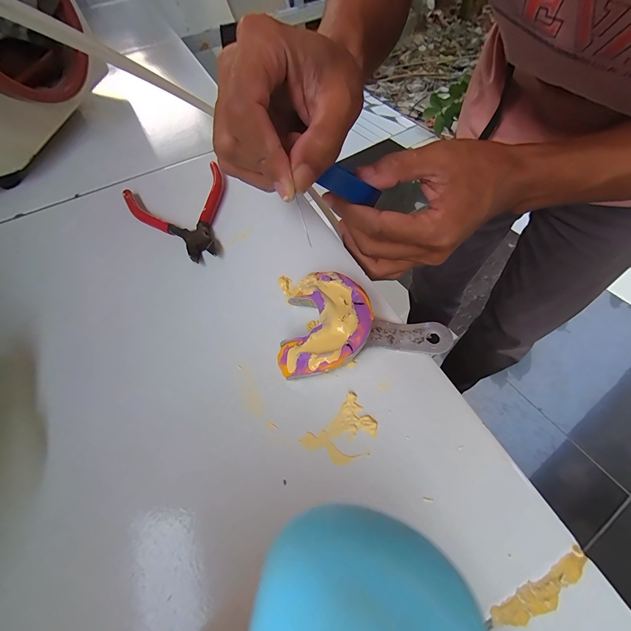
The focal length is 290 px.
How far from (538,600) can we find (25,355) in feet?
1.02

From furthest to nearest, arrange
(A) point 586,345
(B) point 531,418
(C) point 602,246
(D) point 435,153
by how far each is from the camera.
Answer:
(A) point 586,345, (B) point 531,418, (C) point 602,246, (D) point 435,153

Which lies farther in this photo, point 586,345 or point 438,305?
point 586,345

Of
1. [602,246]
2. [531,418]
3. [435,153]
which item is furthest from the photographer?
[531,418]

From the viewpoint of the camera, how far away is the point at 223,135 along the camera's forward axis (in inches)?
5.83

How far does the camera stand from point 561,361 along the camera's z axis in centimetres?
99.6

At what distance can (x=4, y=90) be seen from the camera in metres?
0.27

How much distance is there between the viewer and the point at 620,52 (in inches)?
7.55

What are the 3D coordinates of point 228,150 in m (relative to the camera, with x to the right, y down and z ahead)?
(-0.045, -0.085, 0.152)

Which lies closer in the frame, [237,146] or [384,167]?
[237,146]

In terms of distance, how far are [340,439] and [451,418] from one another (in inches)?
2.31

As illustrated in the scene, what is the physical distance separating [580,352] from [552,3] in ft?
3.79

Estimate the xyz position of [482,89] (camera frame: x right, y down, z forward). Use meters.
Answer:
(0.236, -0.321, 0.418)

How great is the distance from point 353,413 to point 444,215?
0.14 metres

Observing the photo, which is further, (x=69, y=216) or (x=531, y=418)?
(x=531, y=418)

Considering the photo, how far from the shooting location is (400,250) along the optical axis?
8.43 inches

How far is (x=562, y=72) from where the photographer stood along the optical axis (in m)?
0.24

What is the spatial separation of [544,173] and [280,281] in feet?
0.65

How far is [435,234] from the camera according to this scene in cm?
19.2

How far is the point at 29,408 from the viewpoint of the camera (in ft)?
0.59

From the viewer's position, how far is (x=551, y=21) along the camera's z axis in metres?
0.21

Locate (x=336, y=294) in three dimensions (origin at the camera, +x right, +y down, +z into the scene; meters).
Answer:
(0.012, -0.013, 0.177)

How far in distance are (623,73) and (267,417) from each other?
0.33 meters
